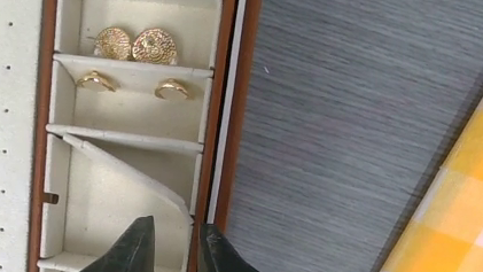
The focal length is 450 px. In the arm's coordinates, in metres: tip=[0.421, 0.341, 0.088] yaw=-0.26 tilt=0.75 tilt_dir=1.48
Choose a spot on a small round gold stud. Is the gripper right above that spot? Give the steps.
Small round gold stud: pixel (155, 47)
Going straight down, the gripper lands at: (179, 223)
Offset right in the image ≈ -0.008 m
Offset up in the image ≈ 0.062 m
Image right, in the arm's axes = (cos(yaw), sin(yaw)) = (cos(-0.26), sin(-0.26)) = (0.966, -0.257)
Image up, in the arm's axes = (-sin(yaw), cos(yaw)) = (0.257, 0.966)
Move = offset right · image right + offset up · image up = -0.008 · (0.966, -0.257) + 0.062 · (0.257, 0.966) = (0.008, 0.062) m
Goal = tip + move = (0.421, 0.341) + (0.008, 0.062) = (0.429, 0.403) m
Distance to move = √(0.008² + 0.062²) = 0.063 m
Lined up (within 0.02 m)? 0.063 ≥ 0.02, so no
